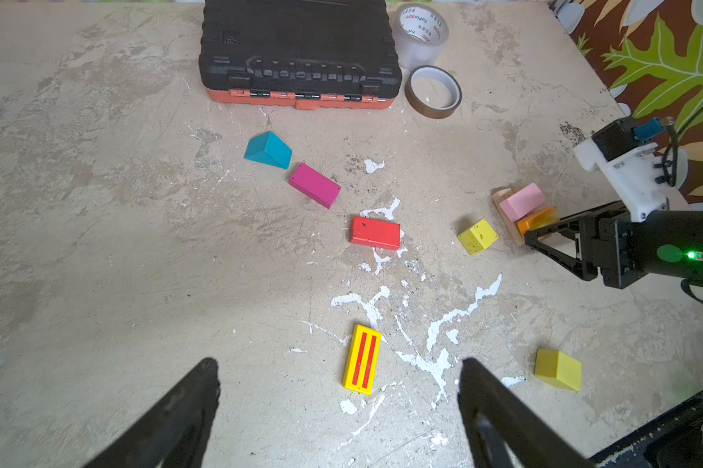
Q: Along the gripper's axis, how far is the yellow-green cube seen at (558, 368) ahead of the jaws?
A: 138 mm
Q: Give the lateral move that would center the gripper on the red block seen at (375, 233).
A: right by 47 mm
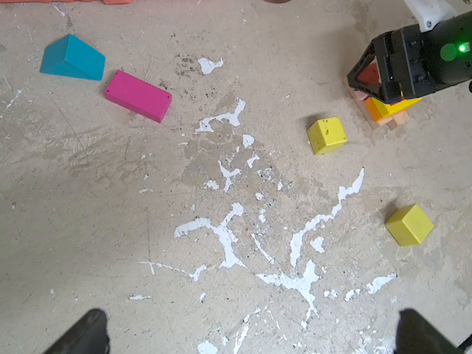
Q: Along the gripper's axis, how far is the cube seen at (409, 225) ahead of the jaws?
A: 213 mm
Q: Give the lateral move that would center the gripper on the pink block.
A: left by 119 mm
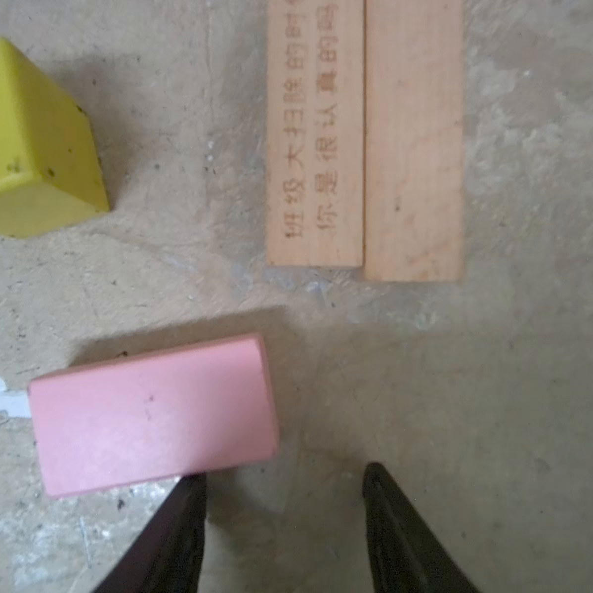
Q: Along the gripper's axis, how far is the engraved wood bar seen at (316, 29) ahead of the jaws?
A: 42 mm
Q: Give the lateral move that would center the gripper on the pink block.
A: left by 26 mm
